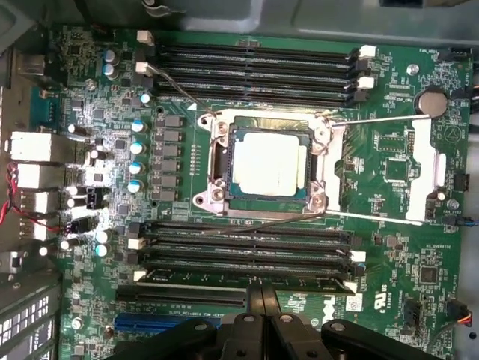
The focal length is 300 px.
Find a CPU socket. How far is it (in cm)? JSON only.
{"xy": [273, 159], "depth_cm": 20.2}
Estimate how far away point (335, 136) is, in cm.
20.2
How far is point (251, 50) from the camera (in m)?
0.206
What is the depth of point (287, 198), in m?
0.206
